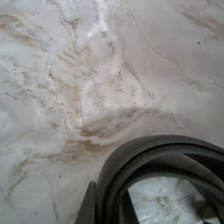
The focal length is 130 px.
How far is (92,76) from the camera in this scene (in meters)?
0.116

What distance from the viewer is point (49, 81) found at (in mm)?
107

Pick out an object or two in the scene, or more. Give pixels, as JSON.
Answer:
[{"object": "blurred coiled belt", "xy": [166, 144]}]

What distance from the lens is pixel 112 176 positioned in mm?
75

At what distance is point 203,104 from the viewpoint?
128 millimetres

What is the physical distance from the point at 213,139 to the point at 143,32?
118 millimetres

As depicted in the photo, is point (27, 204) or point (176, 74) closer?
point (27, 204)

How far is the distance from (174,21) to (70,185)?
184 millimetres

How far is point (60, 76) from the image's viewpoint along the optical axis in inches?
4.34

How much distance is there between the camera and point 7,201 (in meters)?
0.081

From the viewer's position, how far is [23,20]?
0.117 metres

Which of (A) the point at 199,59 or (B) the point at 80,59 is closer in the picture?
(B) the point at 80,59

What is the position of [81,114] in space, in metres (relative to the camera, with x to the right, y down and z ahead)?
(-0.027, 0.002, 0.105)

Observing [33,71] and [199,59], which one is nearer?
[33,71]

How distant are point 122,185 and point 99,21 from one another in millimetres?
141

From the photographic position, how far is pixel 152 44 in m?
0.136

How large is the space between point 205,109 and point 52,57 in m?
0.151

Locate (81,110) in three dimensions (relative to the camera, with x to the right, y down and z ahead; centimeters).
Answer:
(-2.7, -0.1, 10.6)
